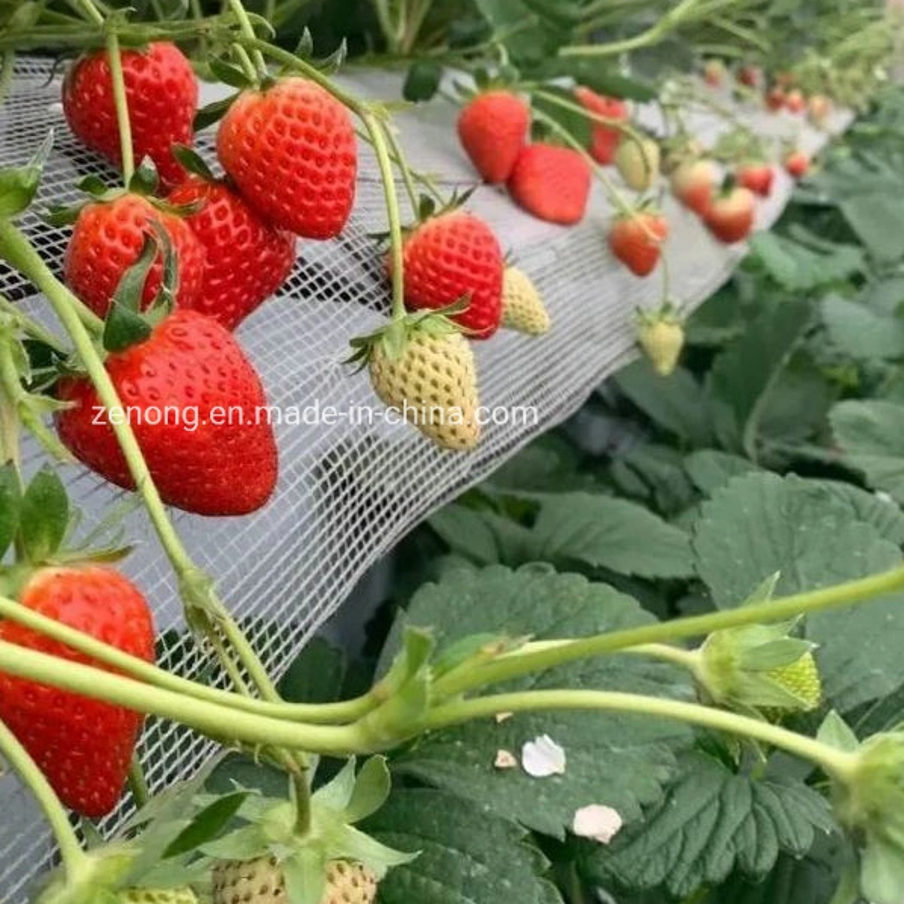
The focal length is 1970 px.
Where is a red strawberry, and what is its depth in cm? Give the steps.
Location: (61, 714)
Endpoints: (58, 569), (82, 814)
Size in the image = √((82 − 58)² + (814 − 569)²) = 246 px
True size ≈ 3.9 cm
Depth = focal length × true size ÷ size in the image = 1970 × 3.9 ÷ 246 = 31.2 cm
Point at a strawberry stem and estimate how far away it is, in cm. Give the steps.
Location: (647, 708)
Endpoints: (436, 708), (856, 759)
Size in the image = √((856 − 436)² + (759 − 708)²) = 423 px
True size ≈ 5.8 cm
Depth = focal length × true size ÷ size in the image = 1970 × 5.8 ÷ 423 = 27.0 cm
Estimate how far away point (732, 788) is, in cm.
47.1
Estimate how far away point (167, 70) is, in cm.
45.8
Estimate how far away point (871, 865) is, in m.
0.279
